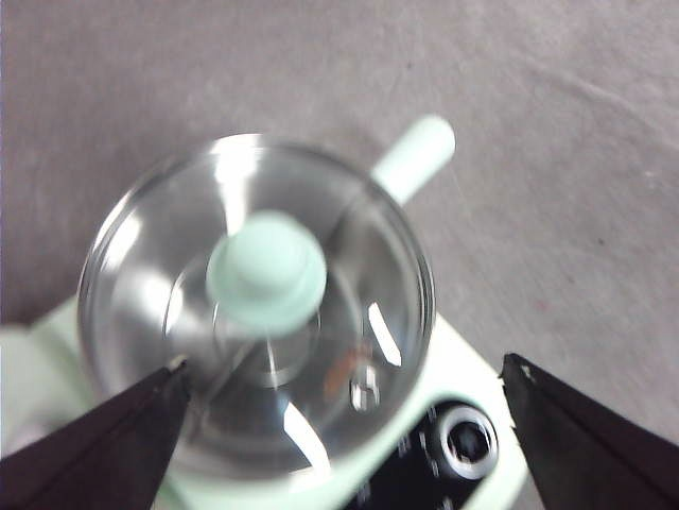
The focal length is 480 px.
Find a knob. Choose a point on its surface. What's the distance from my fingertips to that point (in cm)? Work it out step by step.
Where the fingertips would meet: pixel (351, 371), depth ≈ 12.3 cm
Knob: pixel (266, 271), depth ≈ 18.0 cm
Ahead = object depth − fingertip depth = 18.0 − 12.3 = 5.7 cm
Right of the fingertips ≈ -3.1 cm
Down from the fingertips ≈ -2.4 cm
Straight-line distance = √(ahead² + right² + down²) = √(5.7² + (-3.1)² + (-2.4)²) = 6.9 cm
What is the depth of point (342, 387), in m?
0.235
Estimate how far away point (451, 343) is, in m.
0.314
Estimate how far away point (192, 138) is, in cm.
41.4
